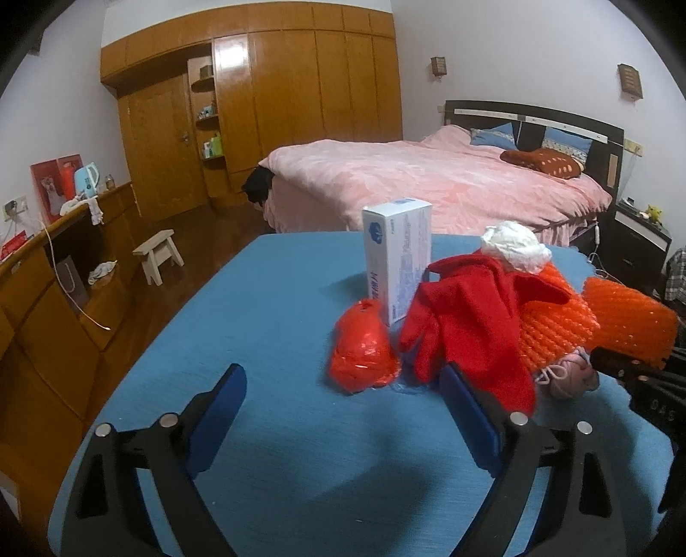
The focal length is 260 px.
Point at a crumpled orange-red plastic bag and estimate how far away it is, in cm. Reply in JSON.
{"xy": [365, 351], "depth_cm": 16.9}
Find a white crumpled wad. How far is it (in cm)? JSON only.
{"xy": [514, 245], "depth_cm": 16.6}
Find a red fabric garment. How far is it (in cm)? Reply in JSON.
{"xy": [467, 321], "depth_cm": 15.7}
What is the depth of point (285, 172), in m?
1.02
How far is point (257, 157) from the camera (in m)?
2.53
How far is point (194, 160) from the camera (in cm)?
258.4
